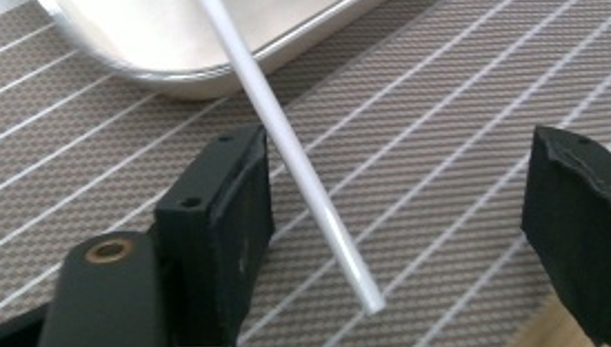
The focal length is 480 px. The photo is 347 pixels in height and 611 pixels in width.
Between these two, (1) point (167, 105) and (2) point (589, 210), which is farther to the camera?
(1) point (167, 105)

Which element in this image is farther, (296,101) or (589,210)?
(296,101)

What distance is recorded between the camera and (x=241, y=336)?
0.336 ft

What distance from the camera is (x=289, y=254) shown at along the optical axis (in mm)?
109

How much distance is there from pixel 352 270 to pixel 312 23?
0.057 meters

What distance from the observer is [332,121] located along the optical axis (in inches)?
4.88

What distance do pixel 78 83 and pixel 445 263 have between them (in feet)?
0.339

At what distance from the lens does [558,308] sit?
3.94 inches

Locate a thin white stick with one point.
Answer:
[276, 125]

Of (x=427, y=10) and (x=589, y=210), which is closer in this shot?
(x=589, y=210)

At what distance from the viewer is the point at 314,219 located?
0.113 meters

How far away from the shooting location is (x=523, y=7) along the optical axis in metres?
0.138

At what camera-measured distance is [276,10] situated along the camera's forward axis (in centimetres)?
13.8

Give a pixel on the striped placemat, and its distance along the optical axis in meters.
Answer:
[565, 45], 0.131 meters

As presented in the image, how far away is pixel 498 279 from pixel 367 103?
0.179 ft

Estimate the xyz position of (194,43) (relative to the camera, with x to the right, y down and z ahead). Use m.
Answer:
(-0.029, -0.035, 0.134)

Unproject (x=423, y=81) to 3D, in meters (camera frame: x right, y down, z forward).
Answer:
(0.032, -0.025, 0.128)

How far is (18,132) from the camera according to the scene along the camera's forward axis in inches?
5.01

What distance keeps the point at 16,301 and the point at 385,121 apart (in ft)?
0.298
